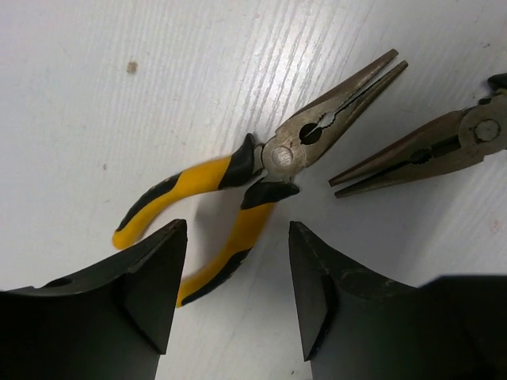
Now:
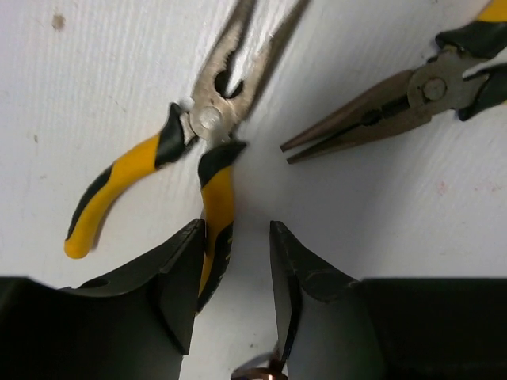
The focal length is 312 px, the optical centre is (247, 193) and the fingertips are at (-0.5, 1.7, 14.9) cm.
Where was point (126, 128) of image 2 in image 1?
[184, 159]
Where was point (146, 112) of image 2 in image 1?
[202, 145]
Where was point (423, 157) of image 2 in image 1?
[474, 195]
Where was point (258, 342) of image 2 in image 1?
[299, 369]
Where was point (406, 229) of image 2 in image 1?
[455, 265]
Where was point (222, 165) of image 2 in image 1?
[268, 199]
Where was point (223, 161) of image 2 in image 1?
[270, 197]
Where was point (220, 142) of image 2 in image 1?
[278, 180]
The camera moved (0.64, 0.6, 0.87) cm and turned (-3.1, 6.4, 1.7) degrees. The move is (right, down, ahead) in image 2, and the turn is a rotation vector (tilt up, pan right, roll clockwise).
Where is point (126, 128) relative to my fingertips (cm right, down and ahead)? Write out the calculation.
In image 1: (184, 159)
Lens distortion: small
Without the rotation = (184, 159) rotated by (3.1, -6.4, -1.7) degrees = (145, 143)
Disparity in x = 145 - 126 = 19 px
Pixels from centre = 145 - 247 = -102 px
Depth = (focal length * move right - pixels from centre * move ahead) / disparity = (312 * 0.64 - (-102) * 0.87) / 19 = (199.68 - (-88.74)) / 19 = 288.42 / 19 = 15.2 cm
Right of the camera = (x - centre x) * depth / focal length = (126 - 247) * 15.2 / 312 = -5.9 cm
Down from the camera = (y - centre y) * depth / focal length = (128 - 193) * 15.2 / 312 = -3.2 cm
Offset = (right, down, depth) - fingertips = (-5.9, -3.2, 15.2) - (-0.5, 1.7, 14.9) = (-5.4, -4.9, 0.3) cm
Is that point where the fingertips would close? no
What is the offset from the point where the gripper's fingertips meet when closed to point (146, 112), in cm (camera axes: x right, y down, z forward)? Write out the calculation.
In image 1: (202, 145)
Lens distortion: small, but the shift is too small to rely on once the turn is undone
Estimated depth ≈ 14.0 cm
Right of the camera = (x - centre x) * depth / focal length = (146 - 247) * 14.0 / 312 = -4.5 cm
Down from the camera = (y - centre y) * depth / focal length = (112 - 193) * 14.0 / 312 = -3.6 cm
Offset = (right, down, depth) - fingertips = (-4.5, -3.6, 14.0) - (-0.5, 1.7, 14.9) = (-4.0, -5.3, -0.9) cm
Is that point where the fingertips would close? no
